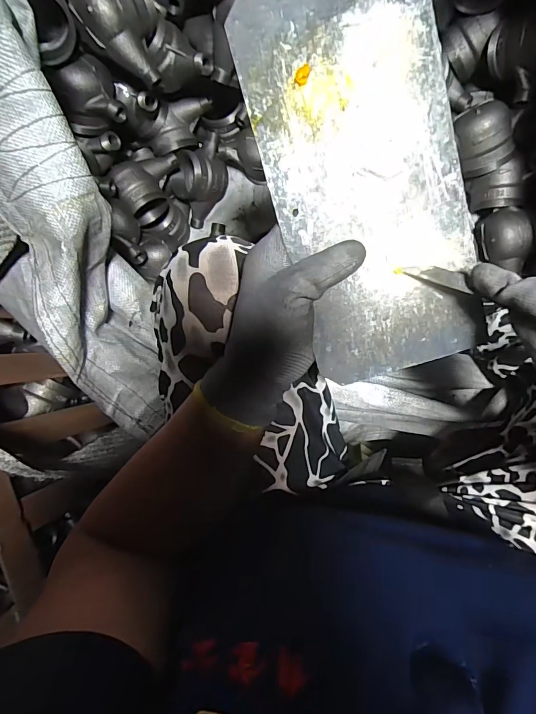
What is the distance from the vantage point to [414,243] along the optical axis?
9.70 inches

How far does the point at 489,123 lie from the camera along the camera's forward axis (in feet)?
1.671

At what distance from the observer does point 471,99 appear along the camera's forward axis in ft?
1.833

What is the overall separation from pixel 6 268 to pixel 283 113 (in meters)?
0.361

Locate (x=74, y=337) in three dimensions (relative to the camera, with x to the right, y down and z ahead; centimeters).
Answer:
(-17.9, -1.9, 37.0)

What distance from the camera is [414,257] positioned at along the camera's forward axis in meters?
0.248

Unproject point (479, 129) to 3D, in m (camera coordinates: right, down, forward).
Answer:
(0.291, -0.314, 0.516)

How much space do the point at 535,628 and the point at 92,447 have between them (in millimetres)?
474

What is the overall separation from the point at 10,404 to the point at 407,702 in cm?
59.2

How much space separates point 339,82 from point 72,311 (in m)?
0.280

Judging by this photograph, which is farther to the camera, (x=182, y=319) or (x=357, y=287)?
(x=182, y=319)

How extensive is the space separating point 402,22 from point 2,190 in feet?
1.079

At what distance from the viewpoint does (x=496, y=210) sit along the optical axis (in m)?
0.583

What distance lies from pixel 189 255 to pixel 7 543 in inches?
15.28

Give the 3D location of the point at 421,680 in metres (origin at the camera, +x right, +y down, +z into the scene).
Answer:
(0.064, 0.133, 0.167)

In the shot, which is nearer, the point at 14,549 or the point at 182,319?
the point at 182,319

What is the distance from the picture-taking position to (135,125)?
612 mm

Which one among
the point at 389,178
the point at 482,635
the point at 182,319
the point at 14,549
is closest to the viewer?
the point at 482,635

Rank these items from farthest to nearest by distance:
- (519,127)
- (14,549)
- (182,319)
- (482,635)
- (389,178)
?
1. (519,127)
2. (14,549)
3. (182,319)
4. (389,178)
5. (482,635)

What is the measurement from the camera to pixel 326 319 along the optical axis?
10.11 inches

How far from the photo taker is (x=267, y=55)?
21.5 centimetres

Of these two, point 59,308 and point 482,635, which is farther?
point 59,308

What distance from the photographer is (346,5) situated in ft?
0.690
